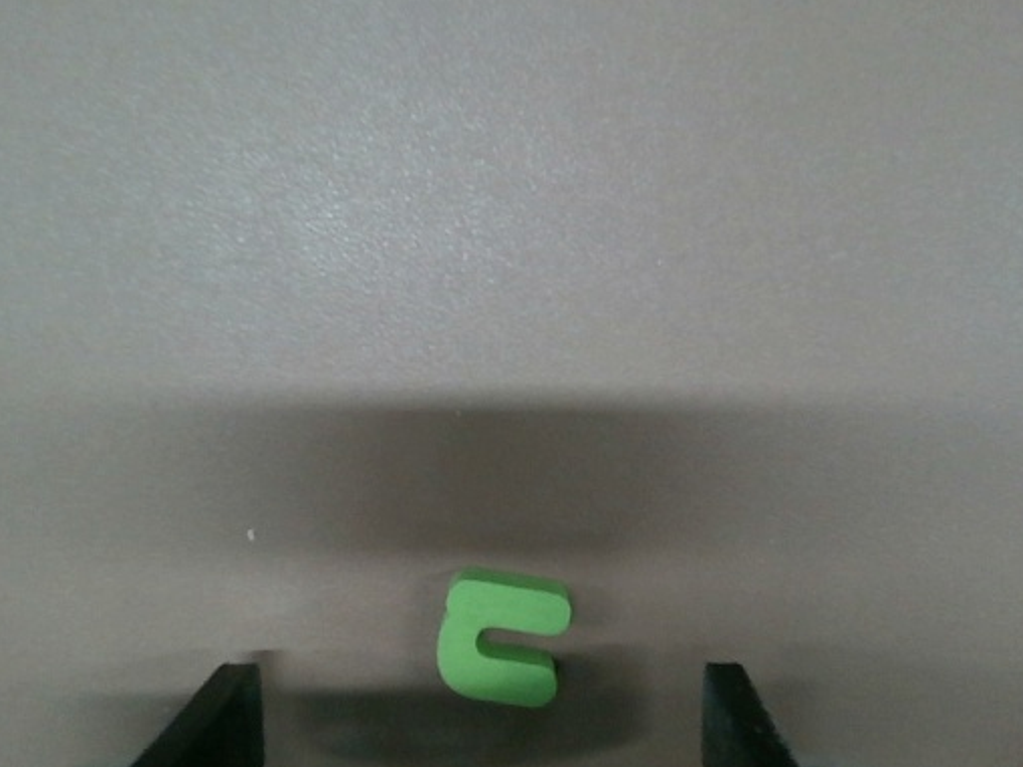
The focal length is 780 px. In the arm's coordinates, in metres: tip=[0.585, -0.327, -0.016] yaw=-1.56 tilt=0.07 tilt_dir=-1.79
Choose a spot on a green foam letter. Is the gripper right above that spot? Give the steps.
Green foam letter: pixel (464, 639)
Going straight down, the gripper lands at: (482, 682)
Offset right in the image: about -0.004 m
Offset up in the image: about 0.015 m
Image right, in the arm's axes = (cos(yaw), sin(yaw)) = (cos(-1.56), sin(-1.56)) = (0.011, -1.000)
Image up, in the arm's axes = (-sin(yaw), cos(yaw)) = (1.000, 0.011)
Move = offset right * image right + offset up * image up = -0.004 * (0.011, -1.000) + 0.015 * (1.000, 0.011) = (0.015, 0.004) m
Target = tip + move = (0.585, -0.327) + (0.015, 0.004) = (0.600, -0.323) m
Length of the move = sqrt(0.015^2 + 0.004^2) = 0.016 m
Lined up (within 0.02 m)? 0.016 < 0.02, so yes
